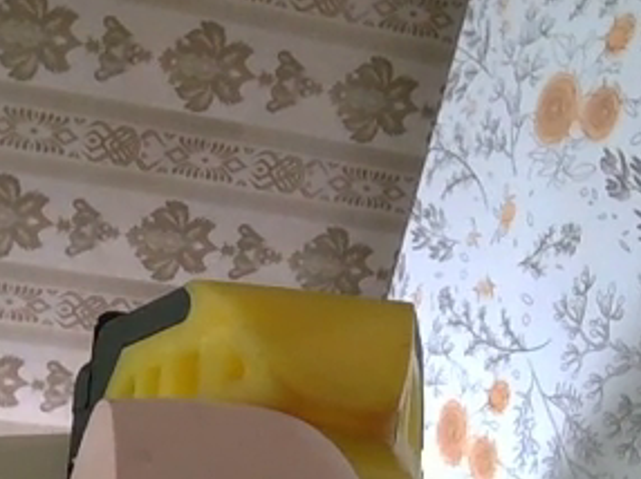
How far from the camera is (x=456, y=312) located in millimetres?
573

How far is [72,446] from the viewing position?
0.173 meters

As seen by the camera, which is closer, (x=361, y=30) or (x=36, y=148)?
(x=36, y=148)

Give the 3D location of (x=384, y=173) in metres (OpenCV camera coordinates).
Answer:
(0.050, -0.054, 0.734)

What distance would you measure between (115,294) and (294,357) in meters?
0.614

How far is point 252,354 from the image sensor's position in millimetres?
111

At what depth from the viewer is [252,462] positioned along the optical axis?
0.080 metres

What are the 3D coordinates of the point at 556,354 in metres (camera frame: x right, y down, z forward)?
(0.120, 0.060, 0.467)

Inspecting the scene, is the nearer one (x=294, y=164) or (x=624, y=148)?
(x=624, y=148)

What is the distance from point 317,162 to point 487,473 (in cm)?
30.0

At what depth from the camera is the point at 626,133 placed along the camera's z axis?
0.444m

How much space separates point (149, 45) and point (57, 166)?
116 mm

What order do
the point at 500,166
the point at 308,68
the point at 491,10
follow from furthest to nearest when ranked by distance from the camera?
the point at 308,68
the point at 491,10
the point at 500,166

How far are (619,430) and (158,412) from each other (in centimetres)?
36.9

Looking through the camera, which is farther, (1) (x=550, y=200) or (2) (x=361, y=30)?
(2) (x=361, y=30)

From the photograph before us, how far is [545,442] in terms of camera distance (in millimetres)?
463

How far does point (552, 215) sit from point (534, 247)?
21 millimetres

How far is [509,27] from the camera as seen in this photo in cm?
56.5

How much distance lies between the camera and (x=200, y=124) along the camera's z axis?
0.681m

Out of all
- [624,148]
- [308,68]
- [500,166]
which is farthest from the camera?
[308,68]

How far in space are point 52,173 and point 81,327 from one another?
132mm

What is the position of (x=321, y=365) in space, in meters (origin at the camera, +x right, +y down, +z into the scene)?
(0.000, 0.016, 0.112)

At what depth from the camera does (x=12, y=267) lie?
672mm
